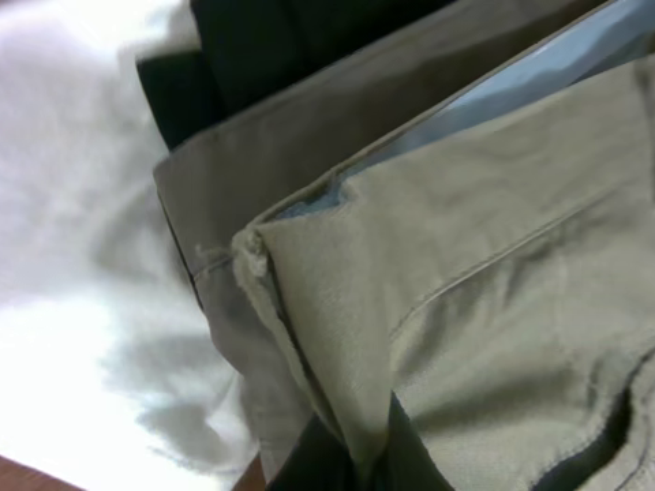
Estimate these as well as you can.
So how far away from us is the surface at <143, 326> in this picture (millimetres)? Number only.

160

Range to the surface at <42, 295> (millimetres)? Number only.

154

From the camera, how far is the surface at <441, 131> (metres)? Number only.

0.141

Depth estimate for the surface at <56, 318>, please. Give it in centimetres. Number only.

15.4

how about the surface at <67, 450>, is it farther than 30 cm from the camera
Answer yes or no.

No

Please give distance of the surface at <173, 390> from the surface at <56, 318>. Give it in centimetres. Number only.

4.6

